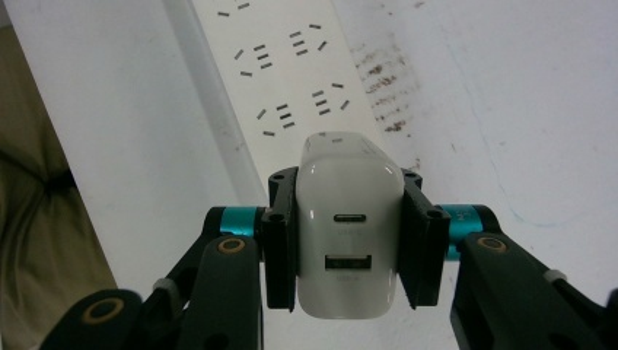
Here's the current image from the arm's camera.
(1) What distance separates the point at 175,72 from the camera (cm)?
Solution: The point at 175,72 sits about 23.5 cm away.
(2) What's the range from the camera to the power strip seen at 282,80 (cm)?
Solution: It's 20.9 cm away.
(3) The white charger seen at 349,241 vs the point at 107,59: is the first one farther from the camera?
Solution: No.
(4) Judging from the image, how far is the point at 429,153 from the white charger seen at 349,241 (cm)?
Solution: I get 17.8 cm.
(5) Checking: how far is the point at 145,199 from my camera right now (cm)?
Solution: About 23.5 cm from the camera.
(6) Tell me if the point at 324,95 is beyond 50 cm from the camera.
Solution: No.
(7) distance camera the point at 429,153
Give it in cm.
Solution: Roughly 24.1 cm from the viewpoint.
